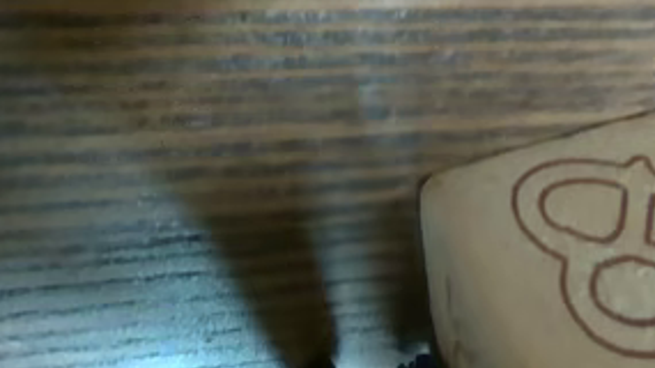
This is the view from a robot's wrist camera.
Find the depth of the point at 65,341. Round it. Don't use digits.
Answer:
three inches
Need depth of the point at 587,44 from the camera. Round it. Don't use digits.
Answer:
three inches
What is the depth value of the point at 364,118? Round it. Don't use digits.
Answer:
three inches
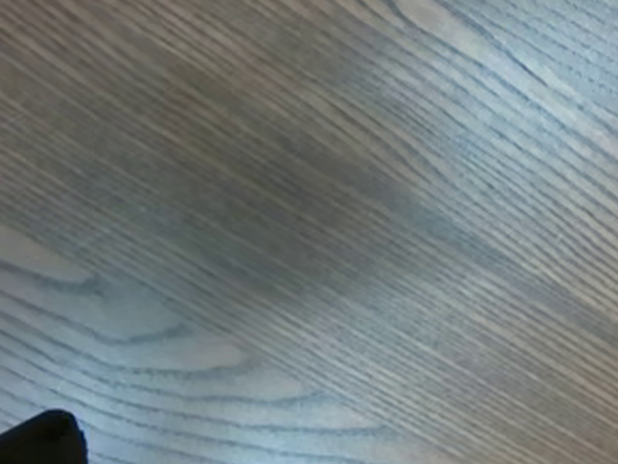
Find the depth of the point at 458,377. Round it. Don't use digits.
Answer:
twelve inches
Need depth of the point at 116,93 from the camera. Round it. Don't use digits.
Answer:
eleven inches
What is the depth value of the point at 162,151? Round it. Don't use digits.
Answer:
eleven inches
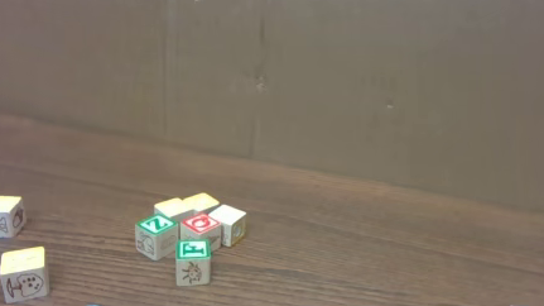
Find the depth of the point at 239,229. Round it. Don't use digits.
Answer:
eighteen inches
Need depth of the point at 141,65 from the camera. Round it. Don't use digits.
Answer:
twenty-six inches
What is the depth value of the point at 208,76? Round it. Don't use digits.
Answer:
twenty-six inches
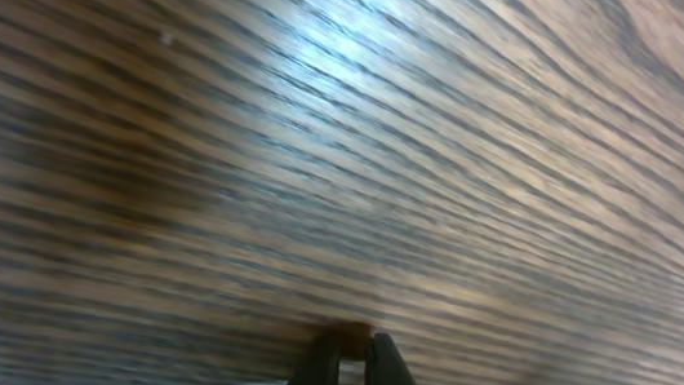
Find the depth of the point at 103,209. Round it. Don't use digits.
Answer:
three inches
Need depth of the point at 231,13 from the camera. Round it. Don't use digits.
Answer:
three inches
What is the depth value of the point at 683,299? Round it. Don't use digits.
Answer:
five inches
